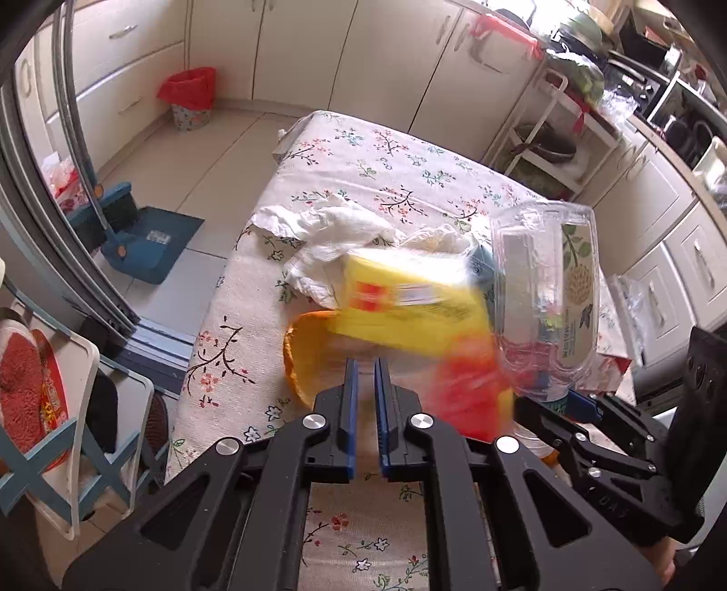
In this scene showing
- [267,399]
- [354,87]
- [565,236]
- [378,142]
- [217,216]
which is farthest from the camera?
[354,87]

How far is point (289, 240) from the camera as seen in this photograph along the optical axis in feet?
0.671

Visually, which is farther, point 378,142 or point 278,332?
point 378,142

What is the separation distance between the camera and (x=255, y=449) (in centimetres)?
7.0

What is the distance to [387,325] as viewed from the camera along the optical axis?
126mm

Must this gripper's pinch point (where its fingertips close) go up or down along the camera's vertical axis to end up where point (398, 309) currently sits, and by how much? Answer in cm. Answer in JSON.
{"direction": "up", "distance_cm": 2.8}

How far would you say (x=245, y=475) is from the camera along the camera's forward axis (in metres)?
0.060

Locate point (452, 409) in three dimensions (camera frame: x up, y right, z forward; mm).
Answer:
(-57, 45, 127)

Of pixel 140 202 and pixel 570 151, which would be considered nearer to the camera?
pixel 140 202

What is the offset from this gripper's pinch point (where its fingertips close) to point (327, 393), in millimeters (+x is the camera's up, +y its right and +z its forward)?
(1, -12, -37)

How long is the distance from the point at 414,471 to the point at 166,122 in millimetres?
1458

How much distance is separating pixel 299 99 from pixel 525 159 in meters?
0.964

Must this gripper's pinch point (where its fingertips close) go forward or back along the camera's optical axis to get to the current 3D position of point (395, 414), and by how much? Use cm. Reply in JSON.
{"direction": "back", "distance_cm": 4.9}

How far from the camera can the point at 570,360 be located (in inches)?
4.27

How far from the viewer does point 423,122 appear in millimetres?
1015

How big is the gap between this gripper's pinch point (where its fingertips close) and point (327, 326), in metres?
0.026

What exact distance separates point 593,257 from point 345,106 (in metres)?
1.217

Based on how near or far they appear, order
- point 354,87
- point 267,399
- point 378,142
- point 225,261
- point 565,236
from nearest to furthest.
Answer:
point 565,236
point 267,399
point 378,142
point 225,261
point 354,87

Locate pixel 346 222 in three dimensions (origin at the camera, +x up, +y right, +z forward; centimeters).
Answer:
(5.6, -1.2, 20.7)

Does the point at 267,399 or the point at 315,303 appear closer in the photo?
the point at 267,399

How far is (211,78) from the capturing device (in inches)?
30.21

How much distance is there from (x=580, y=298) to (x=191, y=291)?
0.706 meters

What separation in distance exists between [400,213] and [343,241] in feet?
0.273

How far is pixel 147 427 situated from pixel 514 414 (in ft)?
1.766

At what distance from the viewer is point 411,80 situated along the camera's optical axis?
854mm

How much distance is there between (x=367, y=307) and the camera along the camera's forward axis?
0.125 metres

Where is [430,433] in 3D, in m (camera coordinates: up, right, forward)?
(-0.038, 0.019, 0.070)
